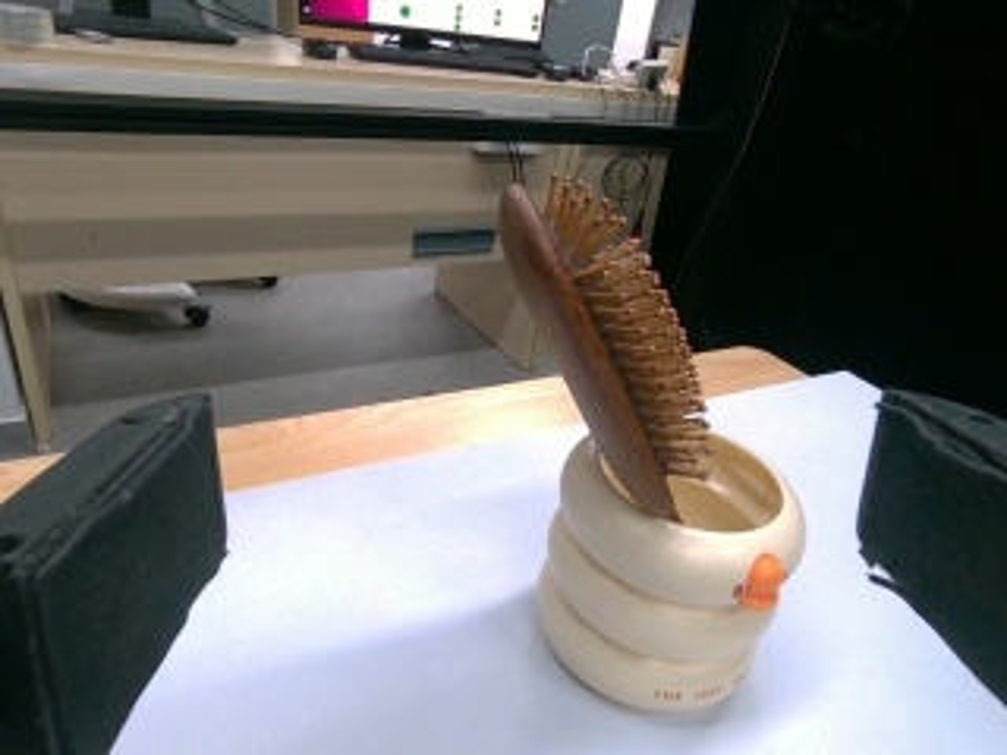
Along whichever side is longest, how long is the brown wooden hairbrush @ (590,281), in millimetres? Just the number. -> 107
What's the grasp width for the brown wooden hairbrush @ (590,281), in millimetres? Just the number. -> 39
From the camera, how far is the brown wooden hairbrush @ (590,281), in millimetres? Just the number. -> 205
